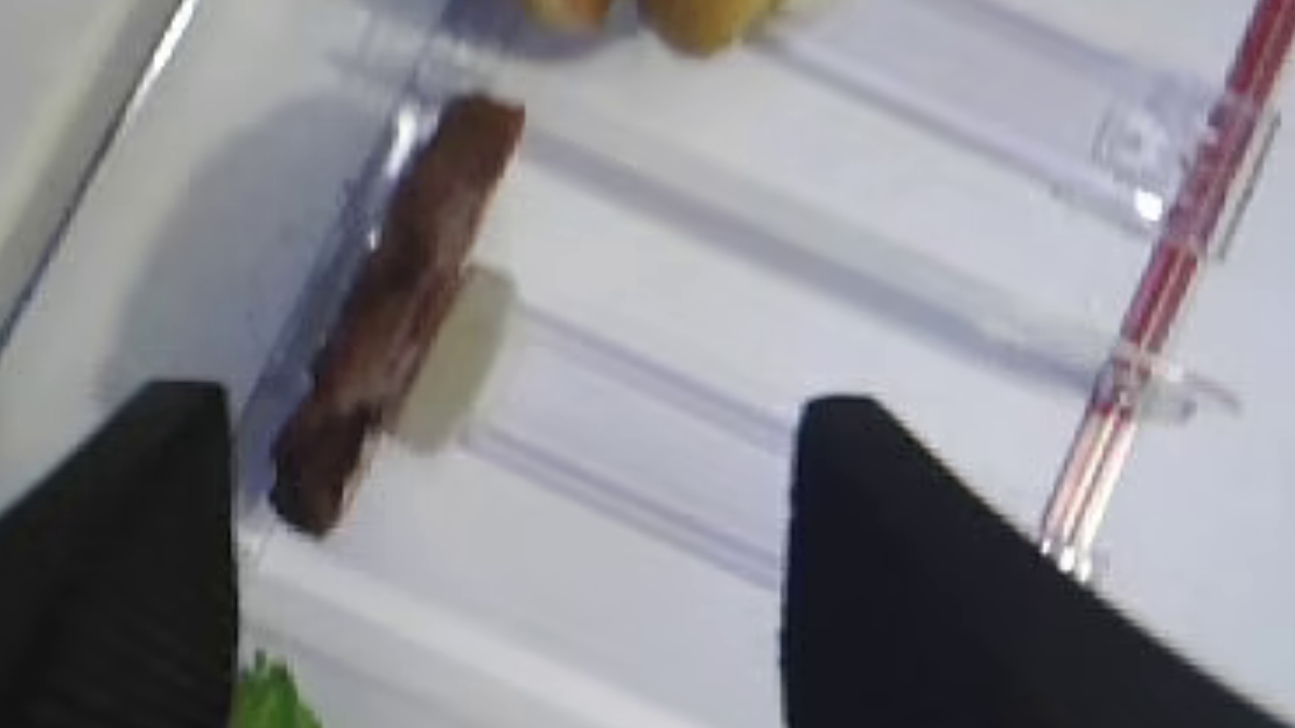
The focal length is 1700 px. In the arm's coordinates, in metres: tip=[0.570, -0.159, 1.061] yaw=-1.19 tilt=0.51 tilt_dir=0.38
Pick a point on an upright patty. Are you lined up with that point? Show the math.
Upright patty: at (404, 302)
Where the gripper would land: (523, 395)
Gap right in the image ≈ -0.020 m
Gap up in the image ≈ 0.017 m
Image right, in the arm's axes = (cos(yaw), sin(yaw)) = (cos(-1.19), sin(-1.19)) = (0.372, -0.928)
Image up, in the arm's axes = (-sin(yaw), cos(yaw)) = (0.928, 0.372)
Move = gap right × image right + gap up × image up = -0.020 × (0.372, -0.928) + 0.017 × (0.928, 0.372) = (0.008, 0.025) m
New position = tip + move = (0.570, -0.159) + (0.008, 0.025) = (0.578, -0.134) m
Distance to move = √(0.008² + 0.025²) = 0.026 m
Lined up (within 0.02 m)? 0.026 ≥ 0.02, so no
